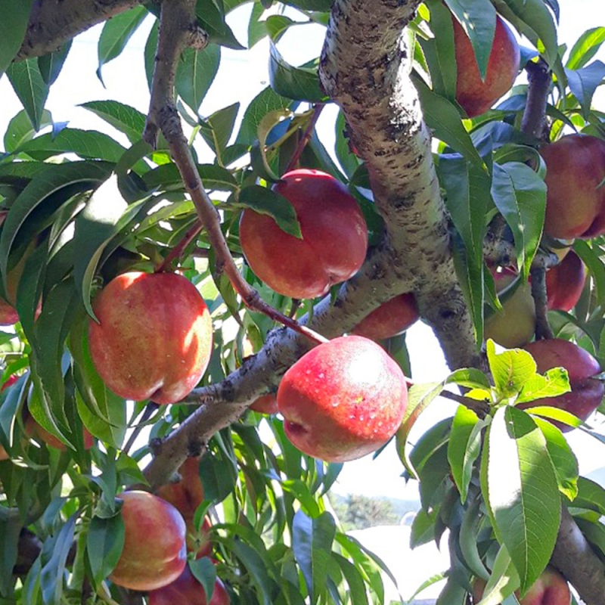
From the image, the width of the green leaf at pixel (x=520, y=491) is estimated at 4 cm.
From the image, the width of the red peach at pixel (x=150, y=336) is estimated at 7 cm.
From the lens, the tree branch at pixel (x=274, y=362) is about 88 cm away.
